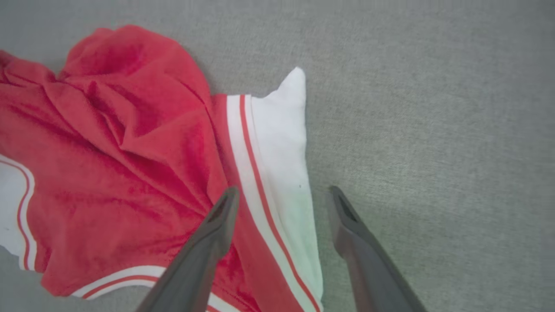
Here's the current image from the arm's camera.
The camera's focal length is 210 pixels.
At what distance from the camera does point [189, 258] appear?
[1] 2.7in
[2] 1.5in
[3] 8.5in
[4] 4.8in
1
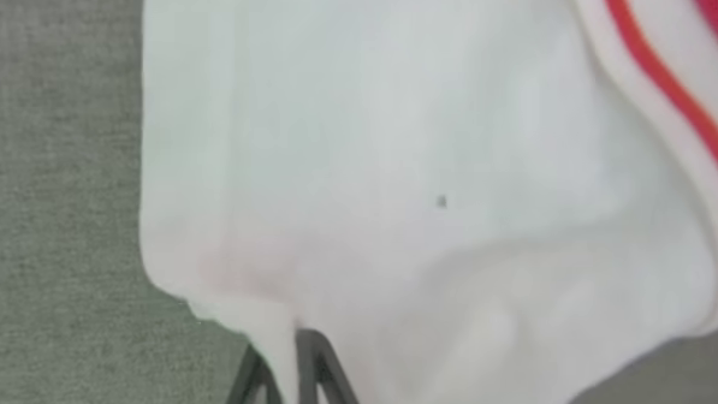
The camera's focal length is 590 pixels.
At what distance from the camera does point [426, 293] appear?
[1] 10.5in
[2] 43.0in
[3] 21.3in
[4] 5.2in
4
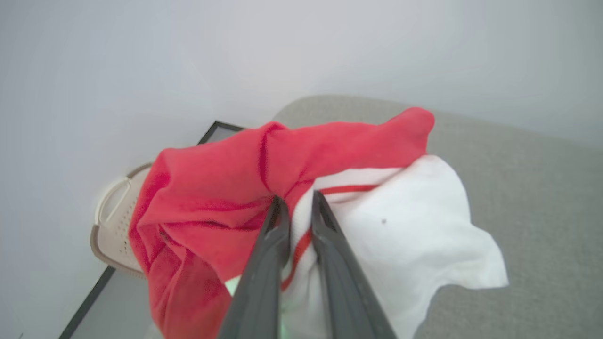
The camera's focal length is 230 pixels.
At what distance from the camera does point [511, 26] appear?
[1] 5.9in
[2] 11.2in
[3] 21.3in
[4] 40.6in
2
